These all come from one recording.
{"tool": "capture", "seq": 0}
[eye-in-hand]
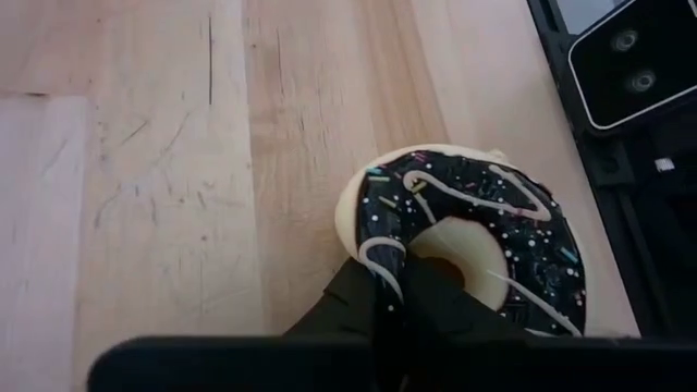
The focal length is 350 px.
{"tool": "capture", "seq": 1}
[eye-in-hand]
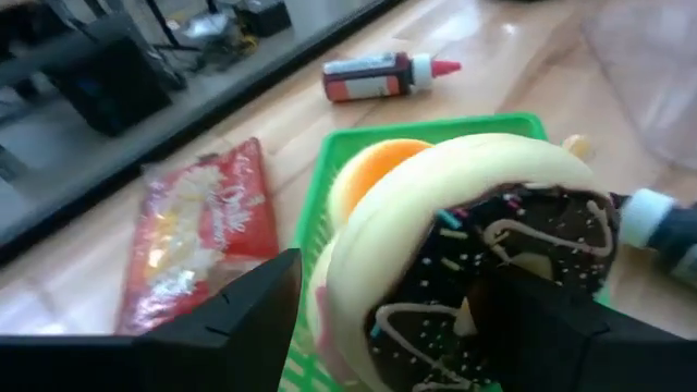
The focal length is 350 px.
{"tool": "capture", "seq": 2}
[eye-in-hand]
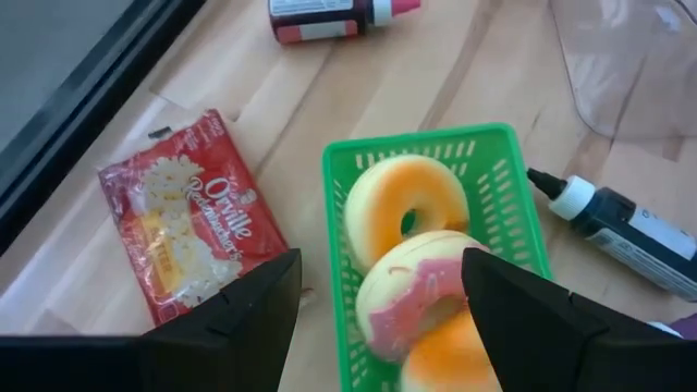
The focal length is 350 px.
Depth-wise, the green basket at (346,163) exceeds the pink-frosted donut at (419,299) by 4.3 cm.
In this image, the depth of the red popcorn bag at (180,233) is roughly 23.7 cm.
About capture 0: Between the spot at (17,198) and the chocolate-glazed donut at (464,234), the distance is 11.3 cm.
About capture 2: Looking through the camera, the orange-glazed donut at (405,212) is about 19.5 cm away.
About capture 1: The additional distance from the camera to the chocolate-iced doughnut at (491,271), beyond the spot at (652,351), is 4.0 cm.
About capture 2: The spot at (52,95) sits 29.9 cm from the camera.
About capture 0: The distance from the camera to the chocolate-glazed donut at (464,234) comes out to 9.6 cm.
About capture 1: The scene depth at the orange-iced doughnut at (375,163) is 16.0 cm.
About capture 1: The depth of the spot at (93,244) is 26.5 cm.
